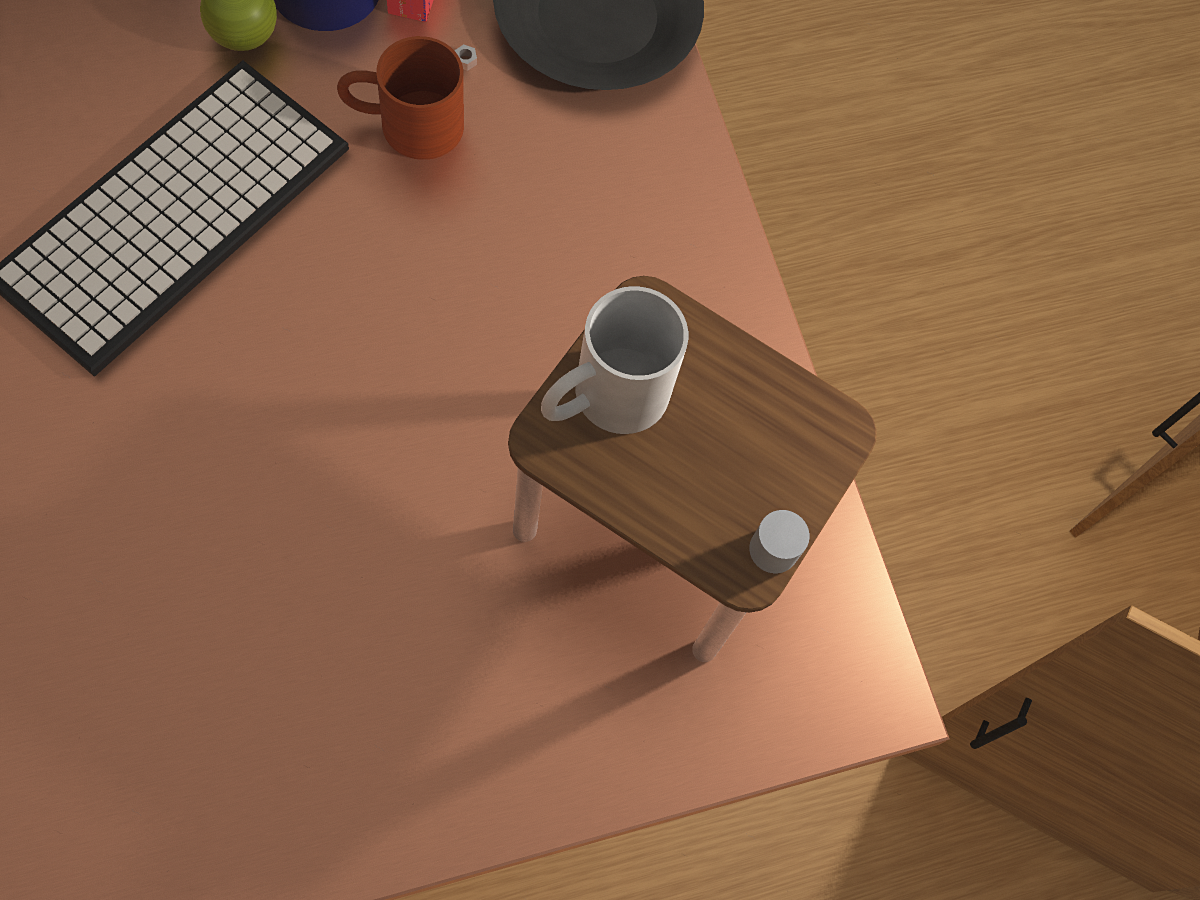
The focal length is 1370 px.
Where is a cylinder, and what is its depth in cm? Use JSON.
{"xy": [779, 541], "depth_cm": 89.8}
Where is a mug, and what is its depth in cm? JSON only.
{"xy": [416, 83], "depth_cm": 124.7}
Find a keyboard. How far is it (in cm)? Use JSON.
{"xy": [167, 216], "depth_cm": 117.8}
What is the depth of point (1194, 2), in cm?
254.7
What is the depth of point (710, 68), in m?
2.40
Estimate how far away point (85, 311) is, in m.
1.14
